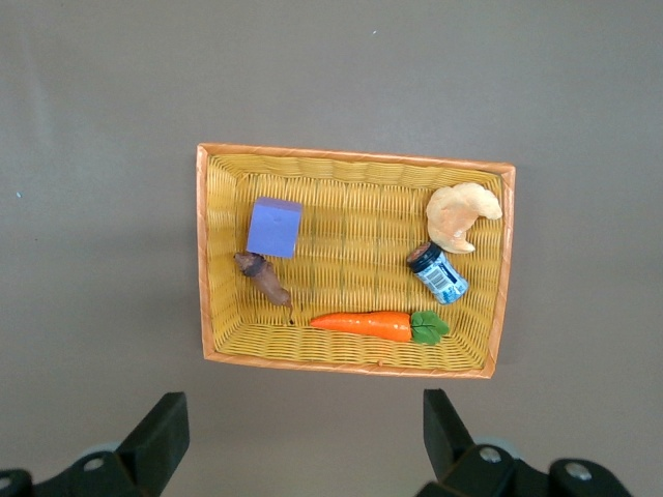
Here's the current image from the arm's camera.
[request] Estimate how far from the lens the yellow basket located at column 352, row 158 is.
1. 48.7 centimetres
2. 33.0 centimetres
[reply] 1
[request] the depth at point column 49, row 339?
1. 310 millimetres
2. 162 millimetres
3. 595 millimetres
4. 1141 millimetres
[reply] 3
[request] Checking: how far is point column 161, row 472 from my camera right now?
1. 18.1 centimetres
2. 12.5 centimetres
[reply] 2
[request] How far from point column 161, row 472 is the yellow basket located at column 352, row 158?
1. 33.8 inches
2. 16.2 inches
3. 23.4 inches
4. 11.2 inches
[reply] 2
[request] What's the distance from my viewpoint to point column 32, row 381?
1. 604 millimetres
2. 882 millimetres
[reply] 1
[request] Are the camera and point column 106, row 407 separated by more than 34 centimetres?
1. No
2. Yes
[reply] 2
